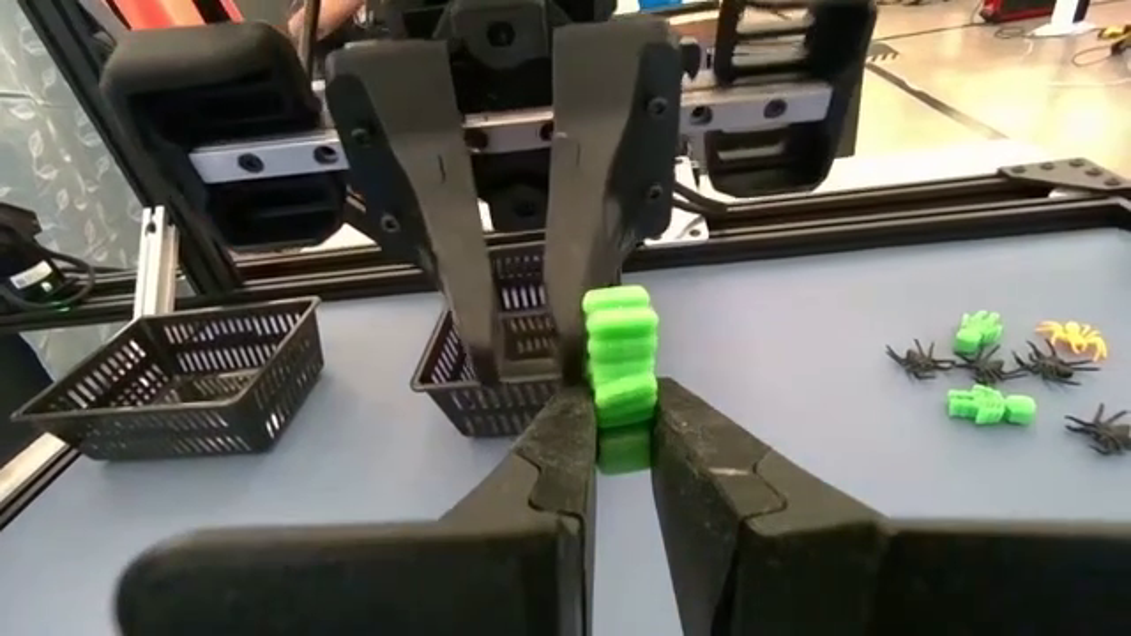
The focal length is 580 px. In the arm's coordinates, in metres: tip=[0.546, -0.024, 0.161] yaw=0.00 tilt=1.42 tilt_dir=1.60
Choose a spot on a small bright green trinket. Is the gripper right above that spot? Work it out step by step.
Small bright green trinket: at (621, 361)
Going straight down, the gripper lands at: (619, 415)
Gap right in the picture: about 0.001 m
Gap up in the picture: about -0.004 m
Picture right, in the arm's axes = (cos(yaw), sin(yaw)) = (cos(0.00), sin(0.00)) = (1.000, 0.000)
Picture up, in the arm's axes = (-sin(yaw), cos(yaw)) = (0.000, 1.000)
Move = gap right * picture right + gap up * picture up = 0.001 * (1.000, 0.000) + (-0.004) * (0.000, 1.000) = (0.001, -0.004) m
Goal = tip + move = (0.546, -0.024) + (0.001, -0.004) = (0.547, -0.028) m
Distance to move = sqrt(0.001^2 + (-0.004)^2) = 0.004 m
Lined up (within 0.02 m)? 0.004 < 0.02, so yes
